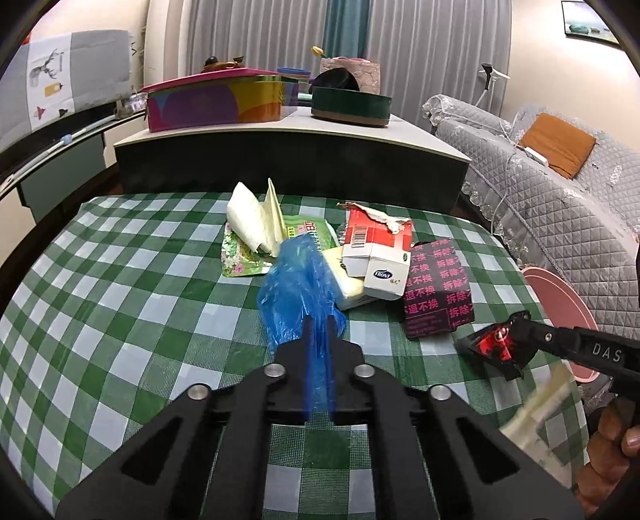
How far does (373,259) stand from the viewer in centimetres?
18.6

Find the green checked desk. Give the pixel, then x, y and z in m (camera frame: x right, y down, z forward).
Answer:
[120,280], at (-0.205, 0.020, 0.191)

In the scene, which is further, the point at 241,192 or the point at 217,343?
the point at 241,192

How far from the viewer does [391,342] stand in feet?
0.580

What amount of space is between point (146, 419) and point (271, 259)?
0.567 feet

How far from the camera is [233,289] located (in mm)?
204

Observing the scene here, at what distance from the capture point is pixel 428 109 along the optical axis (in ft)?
4.507

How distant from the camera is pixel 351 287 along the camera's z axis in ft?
0.611

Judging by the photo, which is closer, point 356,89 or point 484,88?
point 356,89

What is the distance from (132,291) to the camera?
0.603 ft

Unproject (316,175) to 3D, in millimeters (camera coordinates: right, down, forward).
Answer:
(-5, -118, 324)

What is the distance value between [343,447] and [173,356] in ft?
0.432

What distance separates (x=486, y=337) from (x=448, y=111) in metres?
1.697

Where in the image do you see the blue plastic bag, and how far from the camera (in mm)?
[298,288], 137 mm

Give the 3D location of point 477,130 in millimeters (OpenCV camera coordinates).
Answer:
(962, -802, 1128)

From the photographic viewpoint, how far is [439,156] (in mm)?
294

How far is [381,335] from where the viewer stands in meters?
0.182

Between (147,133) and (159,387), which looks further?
(147,133)

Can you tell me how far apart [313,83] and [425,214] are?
58.7 cm
